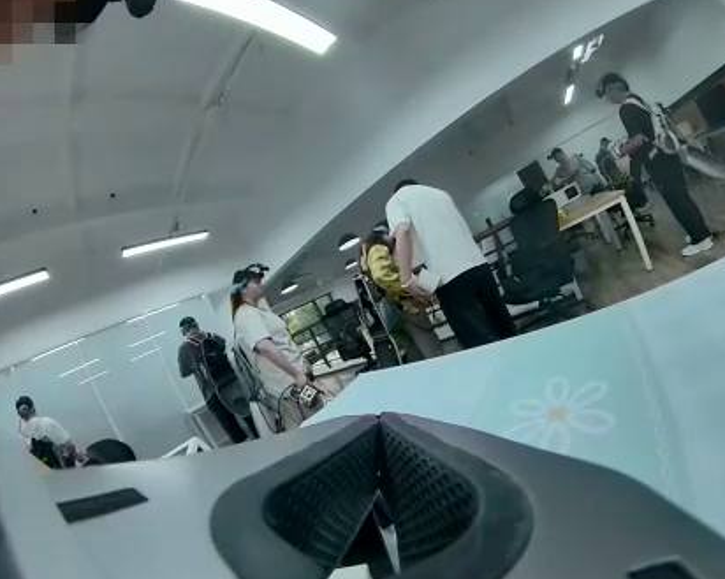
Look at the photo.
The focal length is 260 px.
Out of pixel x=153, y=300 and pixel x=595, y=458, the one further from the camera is pixel x=153, y=300.
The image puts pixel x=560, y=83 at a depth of 325 centimeters.
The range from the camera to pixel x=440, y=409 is 47 centimeters.
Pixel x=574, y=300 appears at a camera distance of 189 centimeters.
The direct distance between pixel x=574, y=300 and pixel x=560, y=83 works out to 435 centimeters.
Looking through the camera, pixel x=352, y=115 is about 294 centimeters away.
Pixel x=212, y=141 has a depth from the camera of 290 centimeters.
